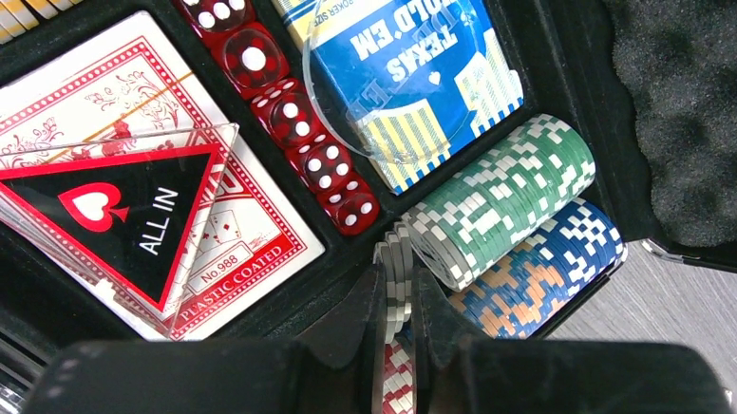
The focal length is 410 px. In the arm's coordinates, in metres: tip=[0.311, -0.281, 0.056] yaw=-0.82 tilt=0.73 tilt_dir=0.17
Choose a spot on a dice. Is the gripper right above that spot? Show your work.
Dice: pixel (214, 23)
Spot straight below the gripper: (373, 262)
Error right in the picture: about -0.050 m
Error up in the picture: about 0.083 m
Picture right, in the arm's axes = (cos(yaw), sin(yaw)) = (cos(-0.82), sin(-0.82)) = (0.682, -0.731)
Picture up, in the arm's axes = (-sin(yaw), cos(yaw)) = (0.731, 0.682)
Move = error right * picture right + error up * picture up = -0.050 * (0.682, -0.731) + 0.083 * (0.731, 0.682) = (0.027, 0.093) m
New position = tip + move = (0.311, -0.281) + (0.027, 0.093) = (0.338, -0.188) m
Length of the move = sqrt(0.027^2 + 0.093^2) = 0.097 m
Lined up (within 0.02 m)? 0.097 >= 0.02, so no
